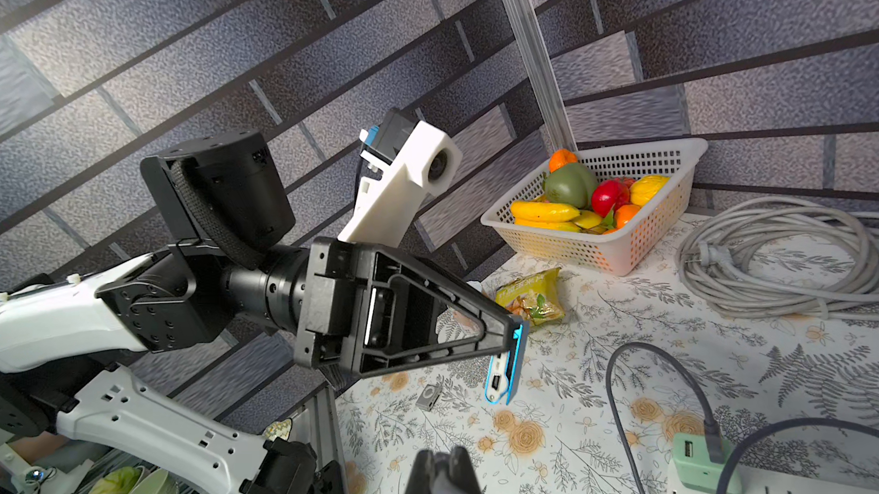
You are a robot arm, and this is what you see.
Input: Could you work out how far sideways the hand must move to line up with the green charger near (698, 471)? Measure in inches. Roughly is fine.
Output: right by 8 inches
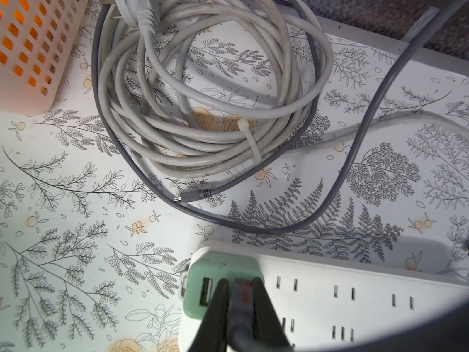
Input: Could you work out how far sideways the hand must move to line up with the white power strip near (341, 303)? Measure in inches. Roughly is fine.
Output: right by 3 inches
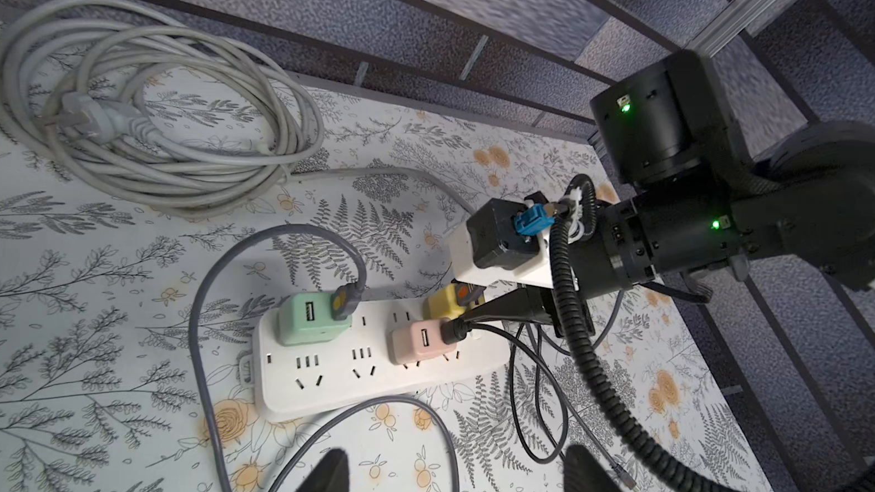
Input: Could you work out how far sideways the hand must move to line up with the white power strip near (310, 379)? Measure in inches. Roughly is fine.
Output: left by 4 inches
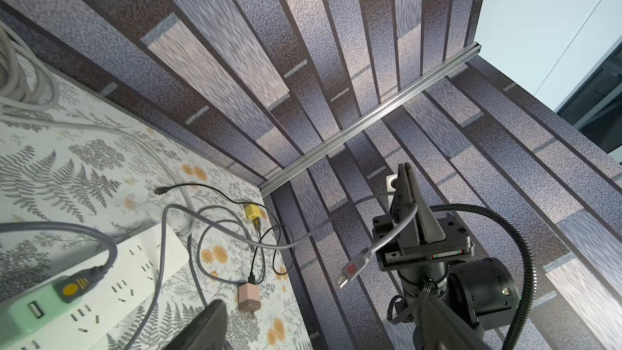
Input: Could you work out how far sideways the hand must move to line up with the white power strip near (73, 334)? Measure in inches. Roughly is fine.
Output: left by 9 inches
